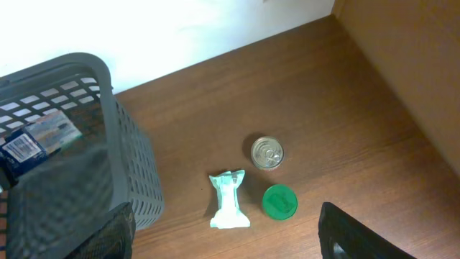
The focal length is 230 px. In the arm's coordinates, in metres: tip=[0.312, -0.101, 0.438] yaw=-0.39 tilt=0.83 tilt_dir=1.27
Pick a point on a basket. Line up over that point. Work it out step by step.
Basket: pixel (65, 85)
Where the gripper would land: (248, 224)
Error right in the picture ≈ -0.307 m
Error up in the picture ≈ 0.221 m
Picture right, in the arm's axes = (cos(yaw), sin(yaw)) = (cos(-0.39), sin(-0.39)) = (0.925, -0.380)
Picture up, in the arm's axes = (-sin(yaw), cos(yaw)) = (0.380, 0.925)
Move = error right × picture right + error up × picture up = -0.307 × (0.925, -0.380) + 0.221 × (0.380, 0.925) = (-0.200, 0.321) m
Target = tip + move = (0.312, -0.101) + (-0.200, 0.321) = (0.112, 0.220) m
Length of the move = √((-0.200)² + 0.321²) = 0.378 m
Already lined up (within 0.02 m)? 0.378 ≥ 0.02, so no
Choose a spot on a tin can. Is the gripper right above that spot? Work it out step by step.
Tin can: pixel (267, 152)
Where the gripper would land: (248, 224)
Error right in the picture ≈ 0.049 m
Error up in the picture ≈ 0.153 m
Picture right, in the arm's axes = (cos(yaw), sin(yaw)) = (cos(-0.39), sin(-0.39)) = (0.925, -0.380)
Picture up, in the arm's axes = (-sin(yaw), cos(yaw)) = (0.380, 0.925)
Move = error right × picture right + error up × picture up = 0.049 × (0.925, -0.380) + 0.153 × (0.380, 0.925) = (0.103, 0.123) m
Target = tip + move = (0.312, -0.101) + (0.103, 0.123) = (0.415, 0.022) m
Length of the move = √(0.103² + 0.123²) = 0.160 m
Lined up (within 0.02 m)? 0.160 ≥ 0.02, so no
